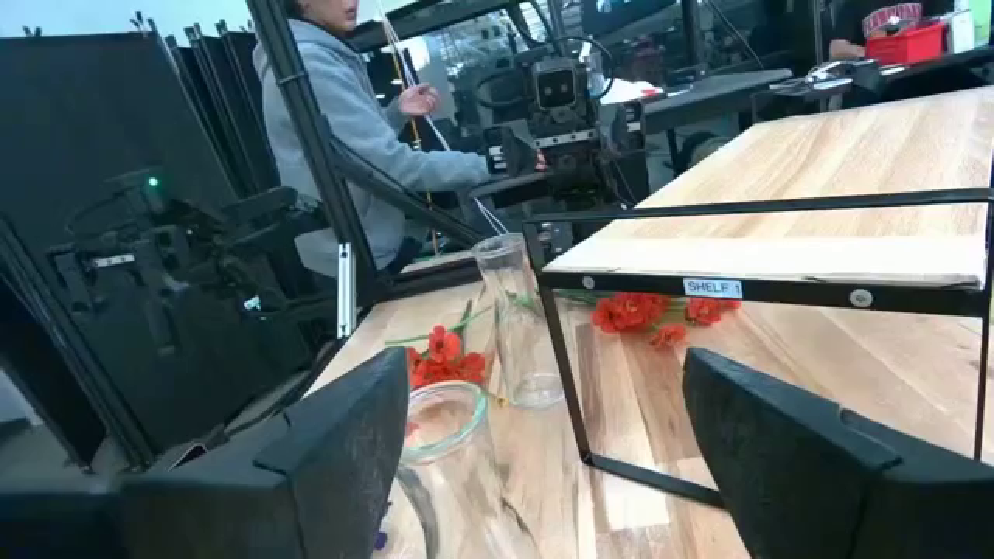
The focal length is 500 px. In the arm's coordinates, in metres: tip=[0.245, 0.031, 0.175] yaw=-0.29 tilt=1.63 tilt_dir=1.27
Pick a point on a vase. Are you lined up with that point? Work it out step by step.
Vase: at (530, 371)
Where the gripper would land if lowered vertically: below the image
Error right in the image ≈ -0.036 m
Error up in the image ≈ 0.310 m
Image right, in the arm's axes = (cos(yaw), sin(yaw)) = (cos(-0.29), sin(-0.29)) = (0.958, -0.286)
Image up, in the arm's axes = (-sin(yaw), cos(yaw)) = (0.286, 0.958)
Move = error right × image right + error up × image up = -0.036 × (0.958, -0.286) + 0.310 × (0.286, 0.958) = (0.054, 0.307) m
Goal = tip + move = (0.245, 0.031) + (0.054, 0.307) = (0.299, 0.338) m
Length of the move = √(0.054² + 0.307²) = 0.312 m
Lined up (within 0.02 m)? 0.312 ≥ 0.02, so no
